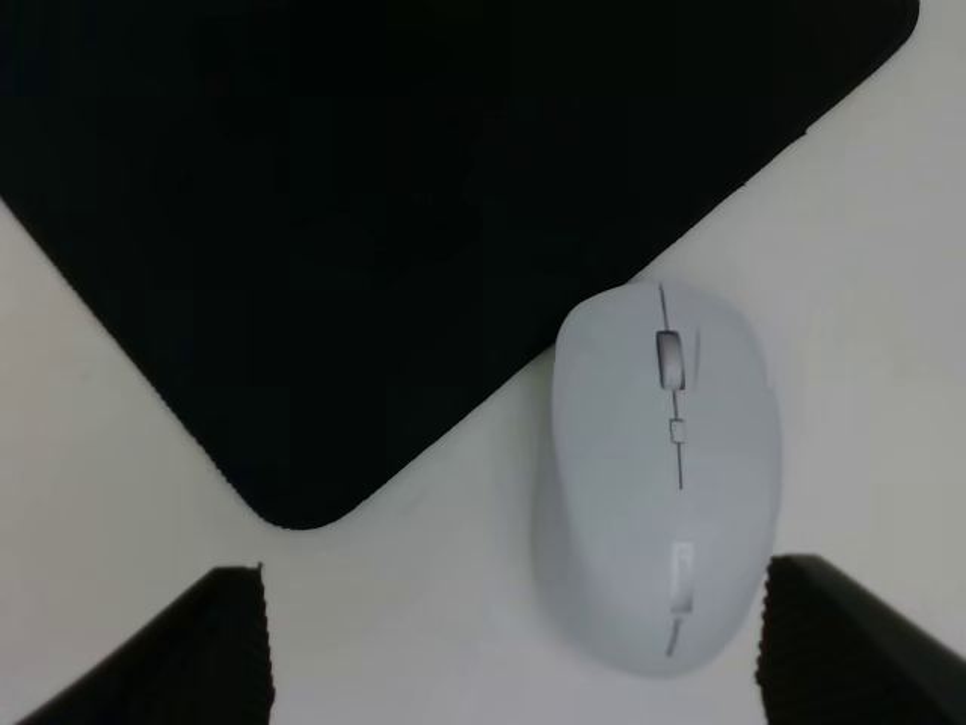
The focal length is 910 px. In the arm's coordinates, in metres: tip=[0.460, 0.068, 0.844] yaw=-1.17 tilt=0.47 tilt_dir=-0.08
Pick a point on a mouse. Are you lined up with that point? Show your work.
Mouse: pixel (660, 476)
Spot straight below the gripper: (395, 484)
Error right in the picture ≈ 0.062 m
Error up in the picture ≈ 0.004 m
Picture right, in the arm's axes = (cos(yaw), sin(yaw)) = (cos(-1.17), sin(-1.17)) = (0.390, -0.921)
Picture up, in the arm's axes = (-sin(yaw), cos(yaw)) = (0.921, 0.390)
Move = error right × picture right + error up × picture up = 0.062 × (0.390, -0.921) + 0.004 × (0.921, 0.390) = (0.028, -0.056) m
Target = tip + move = (0.460, 0.068) + (0.028, -0.056) = (0.488, 0.012) m
Length of the move = √(0.028² + (-0.056)²) = 0.063 m
Lined up (within 0.02 m)? 0.063 ≥ 0.02, so no
